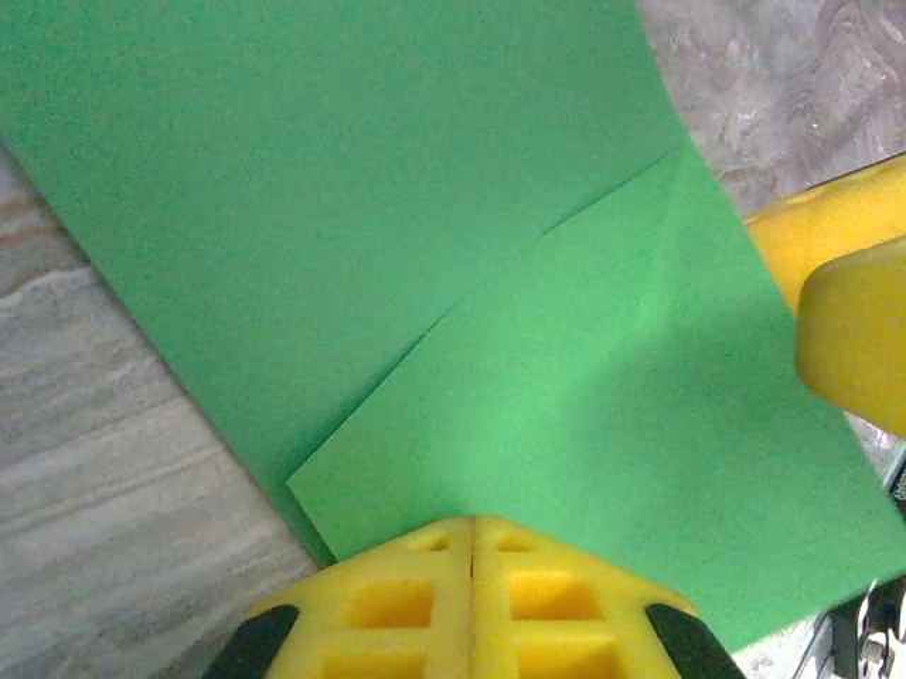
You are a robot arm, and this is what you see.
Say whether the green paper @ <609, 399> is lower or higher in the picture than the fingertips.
Higher
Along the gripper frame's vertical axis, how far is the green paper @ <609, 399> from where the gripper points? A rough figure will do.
Up by 14 millimetres
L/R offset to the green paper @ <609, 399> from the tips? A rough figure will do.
Right by 28 millimetres
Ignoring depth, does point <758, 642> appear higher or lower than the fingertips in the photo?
Lower
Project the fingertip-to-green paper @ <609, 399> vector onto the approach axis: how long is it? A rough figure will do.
26 millimetres
